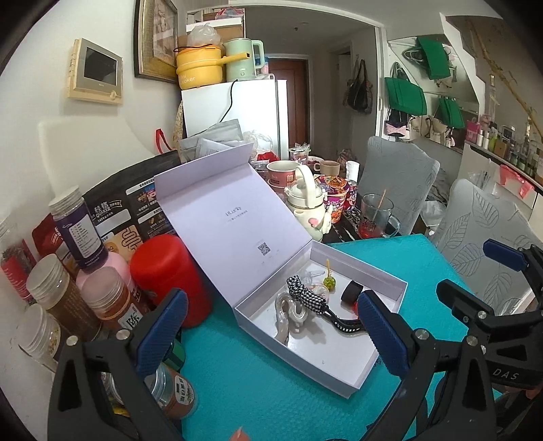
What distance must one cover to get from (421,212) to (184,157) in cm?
182.6

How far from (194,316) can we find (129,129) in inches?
21.43

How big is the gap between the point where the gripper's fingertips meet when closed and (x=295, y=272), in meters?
0.299

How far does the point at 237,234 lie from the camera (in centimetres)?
36.0

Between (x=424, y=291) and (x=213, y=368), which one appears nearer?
(x=213, y=368)

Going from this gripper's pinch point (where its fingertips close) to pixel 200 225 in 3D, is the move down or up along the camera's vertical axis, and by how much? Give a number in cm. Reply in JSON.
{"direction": "up", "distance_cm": 4.2}

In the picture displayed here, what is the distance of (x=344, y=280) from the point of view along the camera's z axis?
40.3cm

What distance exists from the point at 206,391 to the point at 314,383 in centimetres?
16.2

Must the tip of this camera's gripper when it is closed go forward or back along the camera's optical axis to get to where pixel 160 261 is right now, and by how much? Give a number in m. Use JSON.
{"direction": "forward", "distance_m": 0.131}

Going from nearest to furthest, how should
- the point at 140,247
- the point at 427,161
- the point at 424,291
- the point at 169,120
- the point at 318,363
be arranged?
the point at 318,363
the point at 140,247
the point at 424,291
the point at 427,161
the point at 169,120

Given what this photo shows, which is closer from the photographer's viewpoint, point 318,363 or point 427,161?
point 318,363

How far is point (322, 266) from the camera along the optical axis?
0.439 metres

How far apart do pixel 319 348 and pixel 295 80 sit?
13.372 feet

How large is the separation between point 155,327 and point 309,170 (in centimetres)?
39.1

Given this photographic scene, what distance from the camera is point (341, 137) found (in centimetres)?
270.5

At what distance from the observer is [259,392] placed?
0.770ft

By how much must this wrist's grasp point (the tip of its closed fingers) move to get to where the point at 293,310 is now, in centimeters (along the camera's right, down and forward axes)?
(3.8, 9.4, 18.4)

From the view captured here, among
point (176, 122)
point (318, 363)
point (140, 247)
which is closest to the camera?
point (318, 363)

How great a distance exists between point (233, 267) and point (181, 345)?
0.167 metres

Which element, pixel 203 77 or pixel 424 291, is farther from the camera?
pixel 203 77

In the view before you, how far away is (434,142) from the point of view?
62.46 inches

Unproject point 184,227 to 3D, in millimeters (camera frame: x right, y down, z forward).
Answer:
(-141, -4, 324)

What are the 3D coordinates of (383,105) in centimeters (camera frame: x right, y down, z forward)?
(104.5, -114.9, 146.5)

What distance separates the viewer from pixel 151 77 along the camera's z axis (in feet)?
1.777

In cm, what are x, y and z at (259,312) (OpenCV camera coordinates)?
(-1.9, 15.0, 35.3)

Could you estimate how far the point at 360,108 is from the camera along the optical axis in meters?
1.775

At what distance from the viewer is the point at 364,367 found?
0.245 meters
